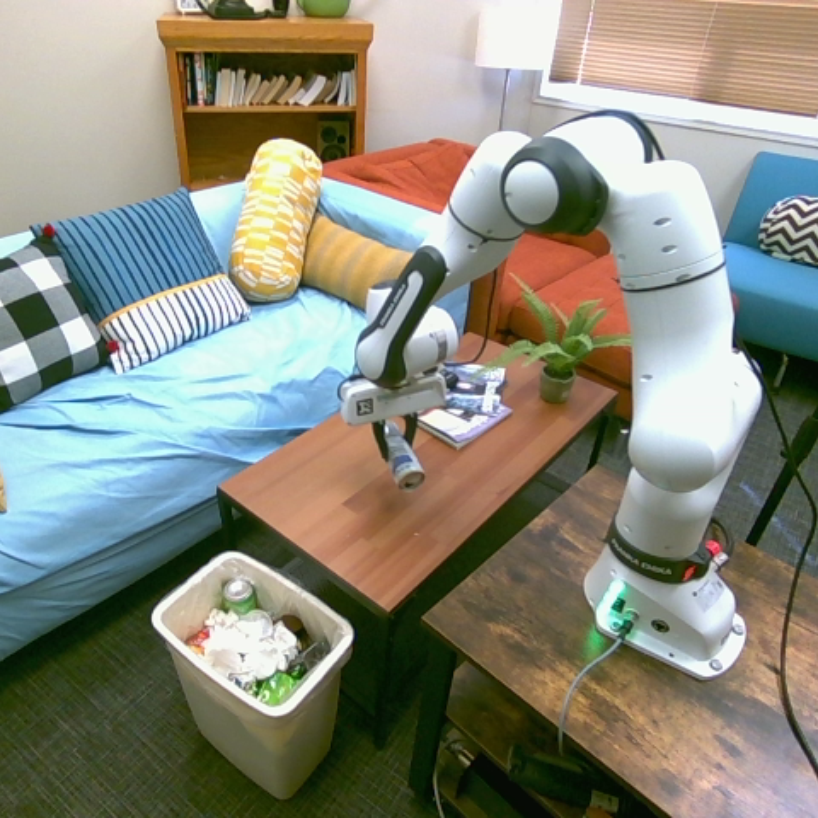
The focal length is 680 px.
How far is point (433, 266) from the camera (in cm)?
90.2
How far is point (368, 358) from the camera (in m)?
1.022
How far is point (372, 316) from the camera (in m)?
1.111
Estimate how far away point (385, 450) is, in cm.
126.4
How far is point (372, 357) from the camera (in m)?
1.016
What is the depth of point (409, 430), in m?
1.261
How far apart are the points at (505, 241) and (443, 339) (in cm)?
21.7
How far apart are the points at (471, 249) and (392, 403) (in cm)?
38.9
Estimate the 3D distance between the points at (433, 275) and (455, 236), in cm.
5.8
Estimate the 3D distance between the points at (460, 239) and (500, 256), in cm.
6.0
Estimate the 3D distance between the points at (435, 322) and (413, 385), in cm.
18.4
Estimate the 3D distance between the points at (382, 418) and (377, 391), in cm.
5.8
